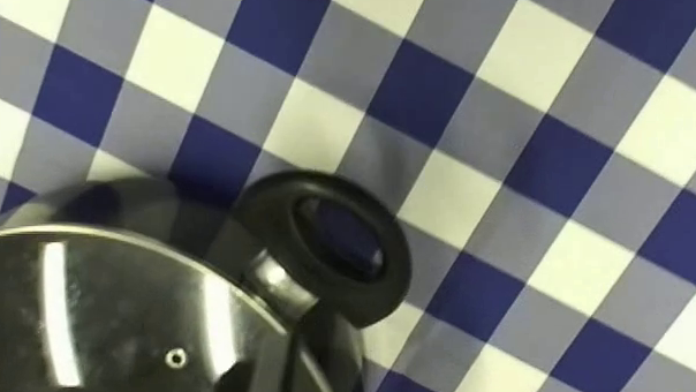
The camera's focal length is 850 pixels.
So how far away from us is the spot at pixel x=144, y=224 in this picture? Answer: 37.8 cm.
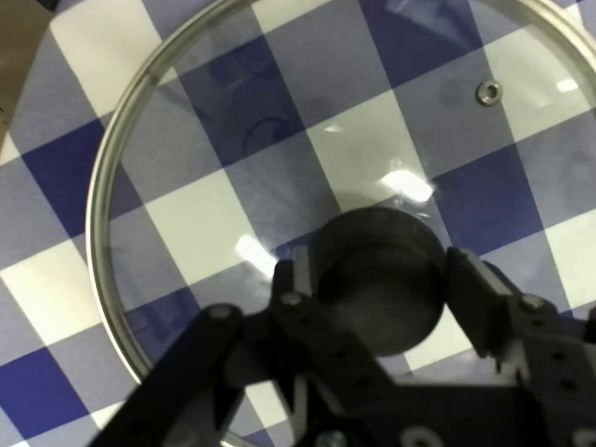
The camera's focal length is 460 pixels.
So how far away from us is the spot at pixel x=6, y=61 in this picture? Answer: 91.9 cm.
